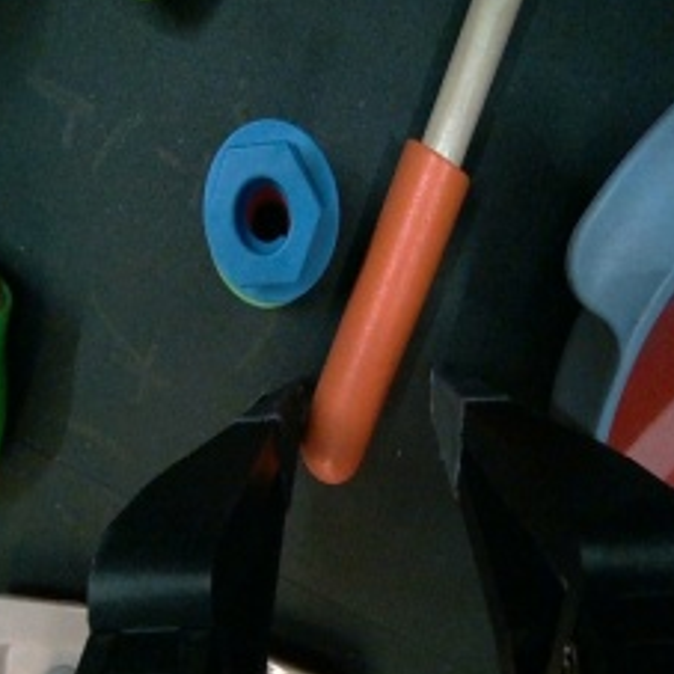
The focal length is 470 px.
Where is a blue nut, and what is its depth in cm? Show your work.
Location: (262, 212)
Endpoints: (206, 213), (337, 213)
Size in the image = 337 - 206 = 131 px
Actual size ~ 3.3 cm
Distance = focal length * actual size / size in the image = 470 * 3.3 / 131 = 11.8 cm
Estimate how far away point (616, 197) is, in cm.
9.1
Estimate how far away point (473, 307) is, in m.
0.152
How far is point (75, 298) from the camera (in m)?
0.156
